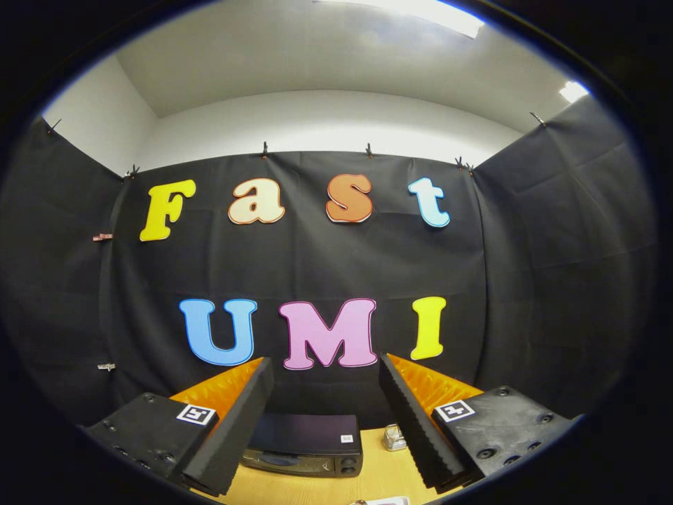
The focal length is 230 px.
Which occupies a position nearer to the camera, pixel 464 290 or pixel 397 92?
pixel 464 290

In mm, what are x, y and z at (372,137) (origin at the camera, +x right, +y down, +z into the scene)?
(203, -722, 1071)

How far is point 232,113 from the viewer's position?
3.525 feet

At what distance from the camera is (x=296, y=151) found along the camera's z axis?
3.070ft

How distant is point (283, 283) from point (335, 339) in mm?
299

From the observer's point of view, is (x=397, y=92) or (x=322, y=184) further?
(x=397, y=92)

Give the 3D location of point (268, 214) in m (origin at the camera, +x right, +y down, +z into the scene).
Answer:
(-0.267, -0.170, 0.849)

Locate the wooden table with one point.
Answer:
(378,477)

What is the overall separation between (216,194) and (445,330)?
1168 millimetres

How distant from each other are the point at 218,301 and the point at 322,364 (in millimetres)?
469

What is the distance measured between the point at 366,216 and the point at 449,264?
0.427m

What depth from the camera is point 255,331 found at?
73.4 cm

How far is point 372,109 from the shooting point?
1.187 metres

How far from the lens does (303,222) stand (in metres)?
0.857

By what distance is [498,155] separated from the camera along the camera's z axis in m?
0.894

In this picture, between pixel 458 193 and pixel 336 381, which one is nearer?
pixel 336 381

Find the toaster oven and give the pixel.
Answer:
[306,445]

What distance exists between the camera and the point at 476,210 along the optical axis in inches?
38.23

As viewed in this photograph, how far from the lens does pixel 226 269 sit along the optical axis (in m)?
0.777
